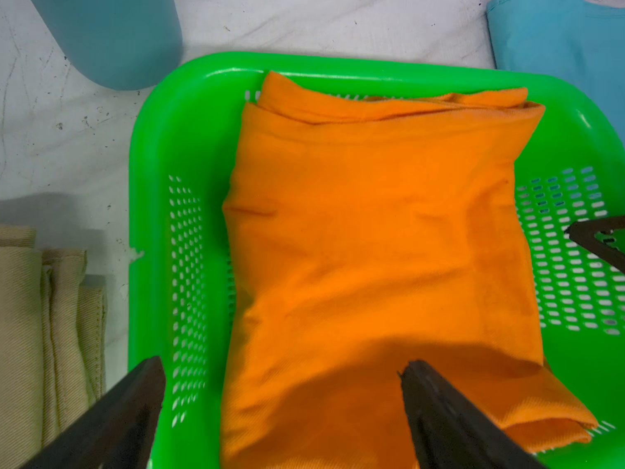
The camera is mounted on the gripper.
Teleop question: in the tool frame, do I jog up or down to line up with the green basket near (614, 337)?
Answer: Move down.
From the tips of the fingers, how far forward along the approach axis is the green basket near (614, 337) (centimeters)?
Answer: Close to 9.4 cm.
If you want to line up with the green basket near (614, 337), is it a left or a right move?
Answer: right
